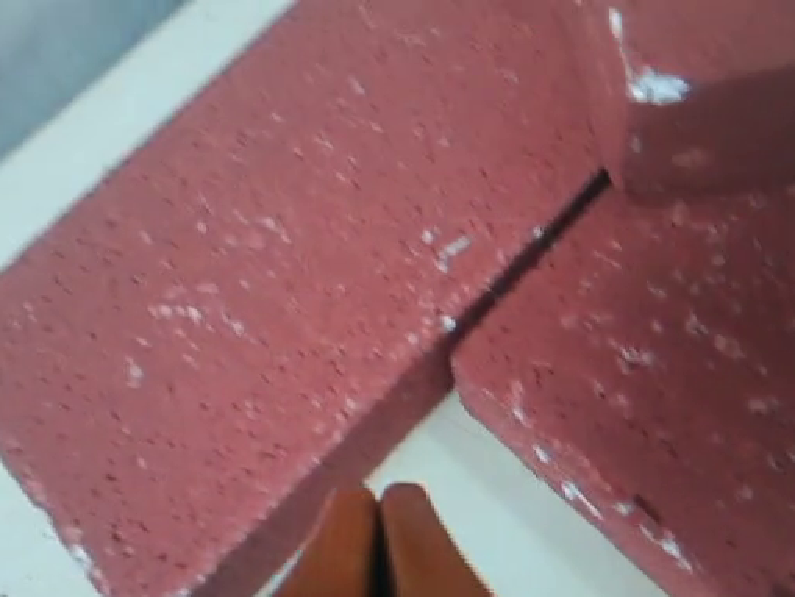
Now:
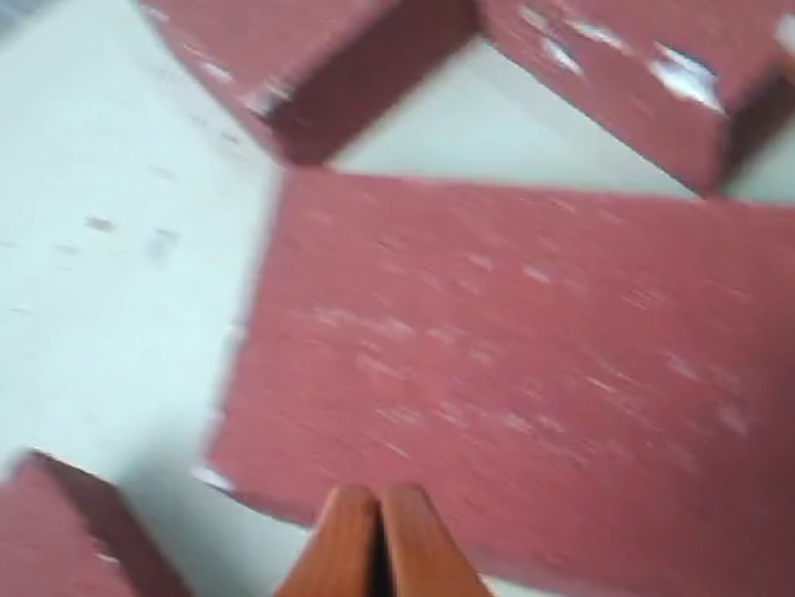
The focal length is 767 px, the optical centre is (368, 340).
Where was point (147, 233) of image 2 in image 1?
out of view
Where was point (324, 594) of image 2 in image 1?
on the gripper
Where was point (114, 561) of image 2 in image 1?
out of view
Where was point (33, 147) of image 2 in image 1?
out of view
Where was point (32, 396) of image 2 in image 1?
out of view
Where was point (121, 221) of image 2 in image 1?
out of view
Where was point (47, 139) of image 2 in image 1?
out of view
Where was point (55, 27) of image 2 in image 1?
out of view
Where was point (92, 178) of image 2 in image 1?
out of view
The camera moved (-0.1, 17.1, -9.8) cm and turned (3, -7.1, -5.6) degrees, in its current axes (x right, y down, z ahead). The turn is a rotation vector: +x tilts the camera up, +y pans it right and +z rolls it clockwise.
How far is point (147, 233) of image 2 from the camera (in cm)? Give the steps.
Same point in image 1: out of view, so can't triangulate
Depth by eye ≈ 34.9 cm
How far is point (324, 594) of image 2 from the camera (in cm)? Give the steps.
Same point in image 1: it moves with the camera, so can't triangulate
Depth by eye ≈ 8.4 cm
